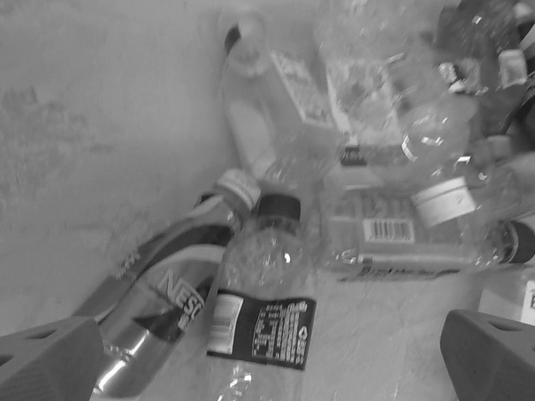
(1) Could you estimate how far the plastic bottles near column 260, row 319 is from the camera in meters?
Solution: Approx. 0.204m
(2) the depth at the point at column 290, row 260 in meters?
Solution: Approx. 0.227m
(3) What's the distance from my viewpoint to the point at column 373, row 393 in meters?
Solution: Approx. 0.237m
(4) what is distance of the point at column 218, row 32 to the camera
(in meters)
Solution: Approx. 0.318m
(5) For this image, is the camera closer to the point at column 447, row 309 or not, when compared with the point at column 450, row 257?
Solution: No
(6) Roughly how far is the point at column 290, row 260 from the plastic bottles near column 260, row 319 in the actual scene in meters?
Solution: Approx. 0.044m
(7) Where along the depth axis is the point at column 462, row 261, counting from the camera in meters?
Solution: Approx. 0.220m
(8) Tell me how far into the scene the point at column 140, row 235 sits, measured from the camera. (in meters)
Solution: Approx. 0.251m
